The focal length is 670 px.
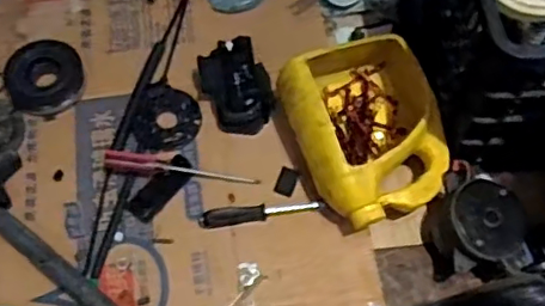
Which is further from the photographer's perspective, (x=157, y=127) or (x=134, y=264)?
(x=157, y=127)

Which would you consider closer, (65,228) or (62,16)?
(65,228)

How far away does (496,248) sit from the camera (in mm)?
794

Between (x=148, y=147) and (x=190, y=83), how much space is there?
0.376ft

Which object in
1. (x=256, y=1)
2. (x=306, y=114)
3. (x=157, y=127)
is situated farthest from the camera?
(x=256, y=1)

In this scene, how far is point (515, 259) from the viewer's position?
2.643 feet

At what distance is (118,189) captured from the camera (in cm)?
89.9

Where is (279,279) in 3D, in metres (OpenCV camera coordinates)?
(0.008, 0.155, 0.825)

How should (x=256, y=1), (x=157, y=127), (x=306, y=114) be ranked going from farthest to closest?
(x=256, y=1)
(x=157, y=127)
(x=306, y=114)

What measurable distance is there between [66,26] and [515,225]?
704mm

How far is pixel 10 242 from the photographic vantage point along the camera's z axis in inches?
33.53

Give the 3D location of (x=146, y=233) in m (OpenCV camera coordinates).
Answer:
(-0.162, 0.103, 0.861)

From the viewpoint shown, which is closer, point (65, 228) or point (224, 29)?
point (65, 228)

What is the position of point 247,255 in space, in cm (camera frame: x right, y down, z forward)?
(-3.1, 12.7, 83.9)

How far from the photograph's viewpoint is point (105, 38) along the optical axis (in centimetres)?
101.2

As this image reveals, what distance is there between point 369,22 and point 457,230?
1.275 ft

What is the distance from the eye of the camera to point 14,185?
88.6 cm

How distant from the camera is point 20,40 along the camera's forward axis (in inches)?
39.79

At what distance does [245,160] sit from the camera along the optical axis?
2.961 ft

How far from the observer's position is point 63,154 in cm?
91.8

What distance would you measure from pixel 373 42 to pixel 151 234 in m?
0.39

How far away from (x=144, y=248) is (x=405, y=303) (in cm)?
33.5

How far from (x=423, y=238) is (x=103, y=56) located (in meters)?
0.53
